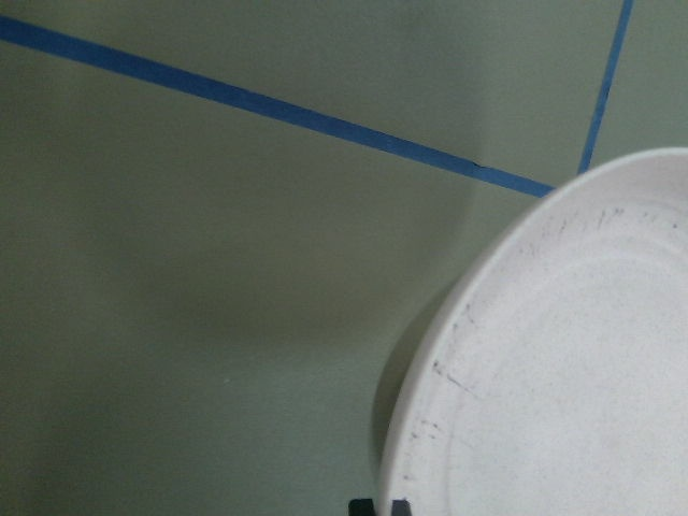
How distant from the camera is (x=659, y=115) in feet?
1.279

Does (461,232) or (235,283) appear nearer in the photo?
(235,283)

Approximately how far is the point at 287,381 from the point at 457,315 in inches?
7.12

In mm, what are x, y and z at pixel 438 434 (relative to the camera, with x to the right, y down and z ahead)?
(31, 57, 164)

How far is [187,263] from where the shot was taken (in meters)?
0.265

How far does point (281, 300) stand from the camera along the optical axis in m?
0.292

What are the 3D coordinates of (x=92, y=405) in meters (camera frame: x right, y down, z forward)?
(-0.130, 0.075, 0.259)

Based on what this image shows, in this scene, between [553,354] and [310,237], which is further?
[310,237]

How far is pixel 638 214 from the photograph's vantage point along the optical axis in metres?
0.185

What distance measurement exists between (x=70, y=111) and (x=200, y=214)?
0.075m

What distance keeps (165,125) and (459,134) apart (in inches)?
6.96

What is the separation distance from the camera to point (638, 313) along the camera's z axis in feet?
0.648

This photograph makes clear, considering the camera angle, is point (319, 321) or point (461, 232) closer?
point (319, 321)

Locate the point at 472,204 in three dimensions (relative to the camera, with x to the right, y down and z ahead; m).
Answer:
(0.085, -0.037, 0.333)

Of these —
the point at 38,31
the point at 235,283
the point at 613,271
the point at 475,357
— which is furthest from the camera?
the point at 235,283

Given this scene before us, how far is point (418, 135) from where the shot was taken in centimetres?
30.5

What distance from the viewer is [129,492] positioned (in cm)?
27.6

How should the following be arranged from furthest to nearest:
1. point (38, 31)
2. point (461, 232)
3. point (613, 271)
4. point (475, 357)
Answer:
point (461, 232), point (38, 31), point (613, 271), point (475, 357)

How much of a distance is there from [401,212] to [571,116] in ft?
0.488

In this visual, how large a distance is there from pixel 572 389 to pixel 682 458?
6.9cm

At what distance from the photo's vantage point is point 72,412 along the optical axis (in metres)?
0.255

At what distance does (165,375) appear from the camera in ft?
0.892

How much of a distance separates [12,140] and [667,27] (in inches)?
17.17
